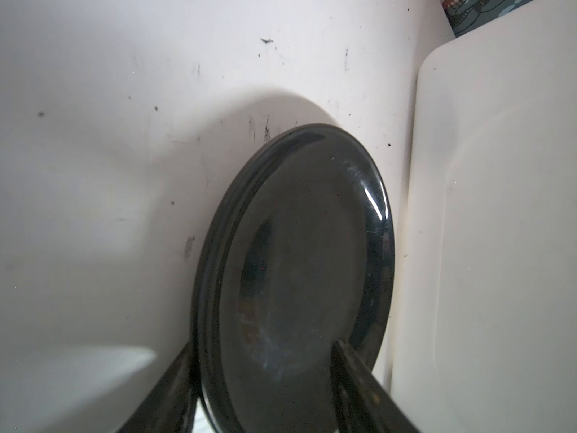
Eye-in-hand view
pixel <357, 101> distance from lens: 17 centimetres
Distance (pixel <497, 292>, pixel <321, 384>): 13 centimetres
depth of pixel <497, 292>: 17 centimetres
z offset pixel <321, 384> from pixel <121, 413>: 5 centimetres
measured depth of pixel <212, 140>: 9 centimetres
pixel <365, 312> range from camera: 16 centimetres
